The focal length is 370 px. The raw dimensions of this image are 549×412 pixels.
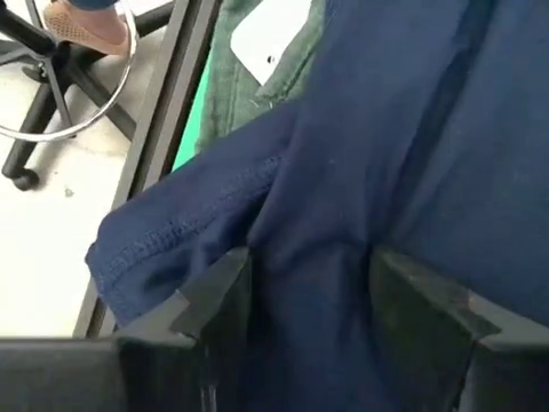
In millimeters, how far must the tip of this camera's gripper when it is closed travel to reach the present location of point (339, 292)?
13

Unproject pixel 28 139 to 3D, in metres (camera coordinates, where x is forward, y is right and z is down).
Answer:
(0.832, -0.558, -0.151)

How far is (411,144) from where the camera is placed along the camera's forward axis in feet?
0.30

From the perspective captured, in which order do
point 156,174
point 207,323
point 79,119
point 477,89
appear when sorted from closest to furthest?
point 207,323, point 477,89, point 156,174, point 79,119

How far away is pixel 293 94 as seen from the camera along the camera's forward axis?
0.11 m

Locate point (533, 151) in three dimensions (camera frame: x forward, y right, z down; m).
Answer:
(0.086, 0.061, -0.013)

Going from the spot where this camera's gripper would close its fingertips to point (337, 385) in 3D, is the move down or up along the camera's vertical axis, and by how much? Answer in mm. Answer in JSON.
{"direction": "down", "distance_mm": 30}

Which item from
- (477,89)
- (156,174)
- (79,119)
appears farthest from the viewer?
(79,119)

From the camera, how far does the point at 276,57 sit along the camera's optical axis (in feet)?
0.36

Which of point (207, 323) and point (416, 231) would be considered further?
point (416, 231)

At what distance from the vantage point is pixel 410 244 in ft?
0.32

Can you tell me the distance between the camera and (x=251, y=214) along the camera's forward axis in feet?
0.33

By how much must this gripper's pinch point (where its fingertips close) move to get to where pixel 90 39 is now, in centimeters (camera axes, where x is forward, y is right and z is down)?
(63.2, -38.0, -35.4)

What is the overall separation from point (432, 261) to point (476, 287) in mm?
12

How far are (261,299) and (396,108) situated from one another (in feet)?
0.20

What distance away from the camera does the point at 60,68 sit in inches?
34.08

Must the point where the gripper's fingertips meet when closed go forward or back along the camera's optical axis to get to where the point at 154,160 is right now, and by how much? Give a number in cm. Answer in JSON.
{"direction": "forward", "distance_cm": 7.4}

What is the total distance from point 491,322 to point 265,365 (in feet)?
0.20

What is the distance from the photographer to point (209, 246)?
0.10 metres

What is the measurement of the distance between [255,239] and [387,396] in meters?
0.06

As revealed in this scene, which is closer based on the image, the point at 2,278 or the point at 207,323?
the point at 207,323

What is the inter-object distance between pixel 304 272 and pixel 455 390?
46 mm

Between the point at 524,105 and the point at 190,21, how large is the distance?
15.5cm

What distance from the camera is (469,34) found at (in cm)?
9.0

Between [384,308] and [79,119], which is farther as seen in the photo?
[79,119]

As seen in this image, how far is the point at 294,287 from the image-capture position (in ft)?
0.33

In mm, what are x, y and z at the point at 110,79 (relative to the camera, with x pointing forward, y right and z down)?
(949, -422, -325)
